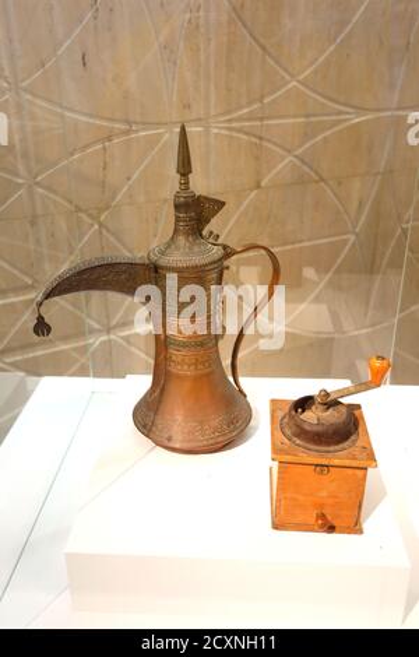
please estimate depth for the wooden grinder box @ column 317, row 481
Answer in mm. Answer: 869 millimetres
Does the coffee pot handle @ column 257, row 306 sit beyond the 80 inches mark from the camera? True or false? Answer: false
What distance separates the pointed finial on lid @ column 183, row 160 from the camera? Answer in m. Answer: 0.905 metres
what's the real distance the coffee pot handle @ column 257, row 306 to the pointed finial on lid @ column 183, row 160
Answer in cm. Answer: 18.2 centimetres
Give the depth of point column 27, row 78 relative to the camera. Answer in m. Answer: 1.147 metres
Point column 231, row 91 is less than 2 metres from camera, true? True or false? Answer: true
